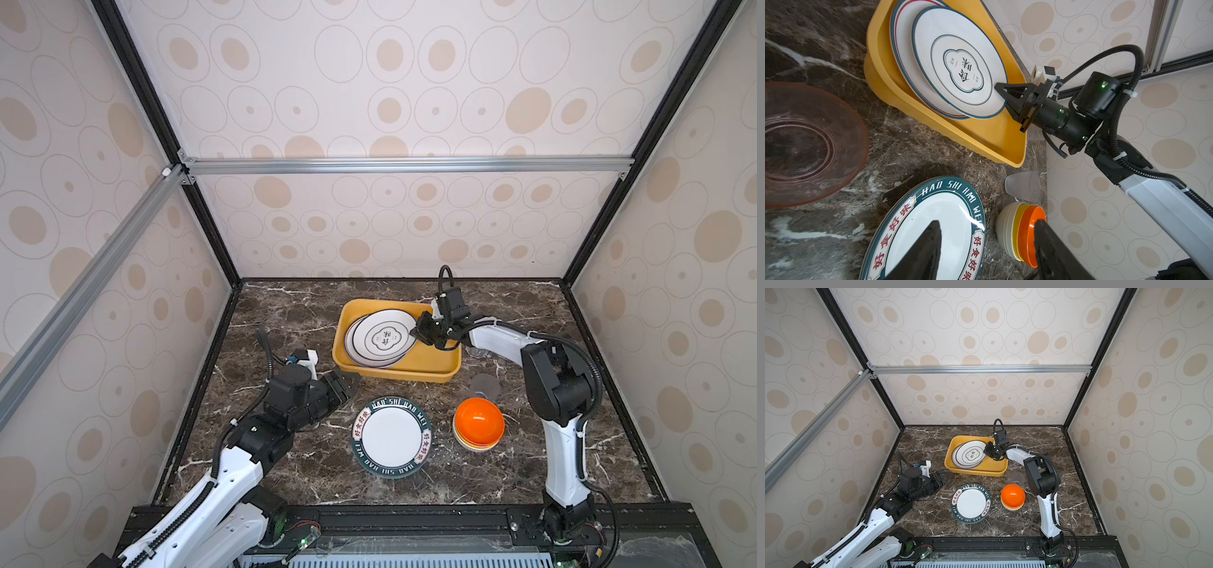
**how far do the fingers have to go forward to get to the pinkish cup located at <801, 145>**
7.5cm

**My hand camera: how far up or down to the pinkish cup located at <801, 145> from my aim?**
up 1.5cm

**For the pinkish cup located at <801, 145>, what's the left/right correction for the gripper?**
left 17.8cm

